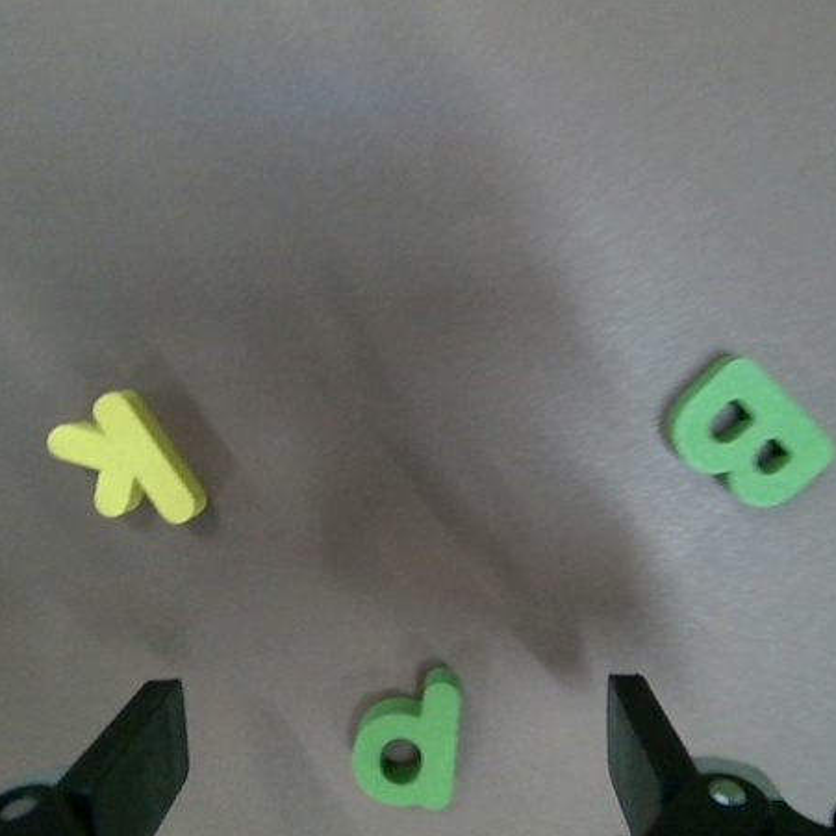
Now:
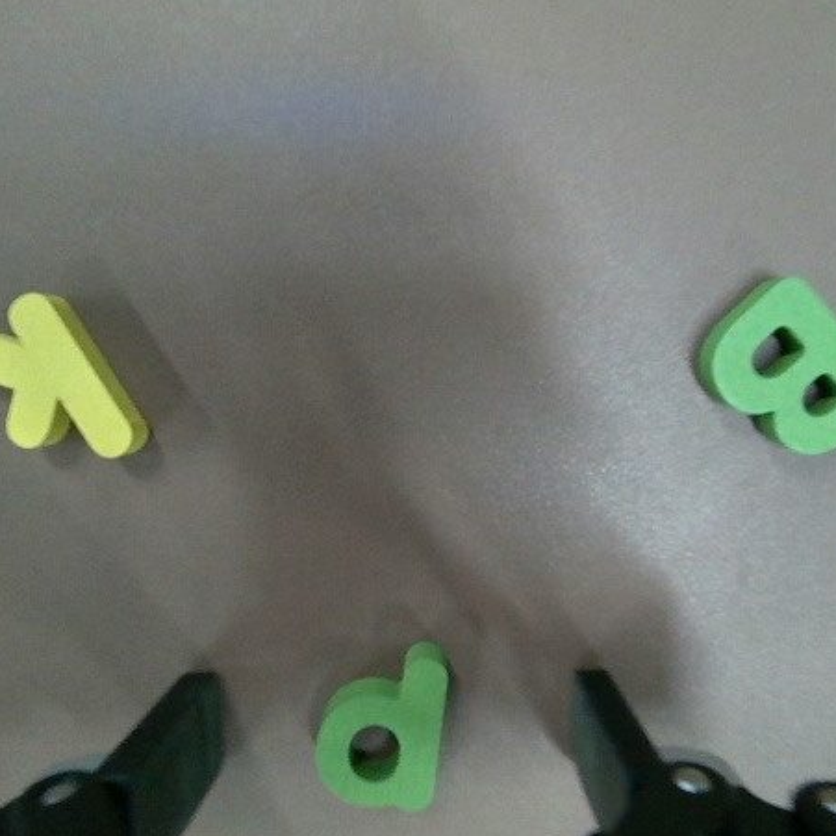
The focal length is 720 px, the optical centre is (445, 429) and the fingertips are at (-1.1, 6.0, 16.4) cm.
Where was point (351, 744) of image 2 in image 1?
[381, 754]
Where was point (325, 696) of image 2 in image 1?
[359, 714]
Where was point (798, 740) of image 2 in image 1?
[768, 748]
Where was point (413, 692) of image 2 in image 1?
[432, 710]
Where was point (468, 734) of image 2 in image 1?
[481, 744]
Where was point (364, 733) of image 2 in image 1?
[392, 744]
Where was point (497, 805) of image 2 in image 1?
[509, 803]
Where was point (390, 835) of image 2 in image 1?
[417, 829]
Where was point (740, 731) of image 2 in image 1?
[717, 740]
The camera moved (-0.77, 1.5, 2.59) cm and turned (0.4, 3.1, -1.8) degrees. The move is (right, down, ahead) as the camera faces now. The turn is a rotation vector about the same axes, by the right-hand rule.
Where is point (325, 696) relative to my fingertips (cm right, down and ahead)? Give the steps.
Match in image 1: (359, 714)
Lens distortion: small
With the camera's turn undone = (359, 714) rotated by (-0.4, -3.1, 1.8) degrees = (310, 719)
Shift in y = 719 − 696 = 23 px
Pixels from centre = 719 − 429 = 290 px
Depth = (focal length × move down − pixels from centre × move ahead) ÷ shift = (720 × 1.5 − 290 × 2.59) ÷ 23 = (1080 − 751.1) ÷ 23 = 328.9 ÷ 23 = 14.3 cm
Right of the camera = (x − centre x) × depth ÷ focal length = (325 − 445) × 14.3 ÷ 720 = -2.4 cm
Down from the camera = (y − centre y) × depth ÷ focal length = (696 − 429) × 14.3 ÷ 720 = 5.3 cm
From the fingertips = (right, down, depth) − fingertips = (-2.4, 5.3, 14.3) − (-1.1, 6.0, 16.4) = (-1.3, -0.7, -2.1) cm
Between the fingers? yes
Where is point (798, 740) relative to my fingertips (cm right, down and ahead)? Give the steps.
Match in image 1: (768, 748)
Lens distortion: small
With the camera's turn undone = (768, 748) rotated by (-0.4, -3.1, 1.8) degrees = (713, 756)
Shift in x = 713 − 798 = -85 px
Pixels from centre = 713 − 445 = 268 px
Depth = (focal length × move right − pixels from centre × move ahead) ÷ shift = (720 × (-0.77) − 268 × 2.59) ÷ (-85) = (-554.4 − 694.12) ÷ (-85) = -1248.52 ÷ (-85) = 14.7 cm
Right of the camera = (x − centre x) × depth ÷ focal length = (798 − 445) × 14.7 ÷ 720 = 7.2 cm
Down from the camera = (y − centre y) × depth ÷ focal length = (740 − 429) × 14.7 ÷ 720 = 6.3 cm
From the fingertips = (right, down, depth) − fingertips = (7.2, 6.3, 14.7) − (-1.1, 6.0, 16.4) = (8.3, 0.3, -1.7) cm
Between the fingers? no
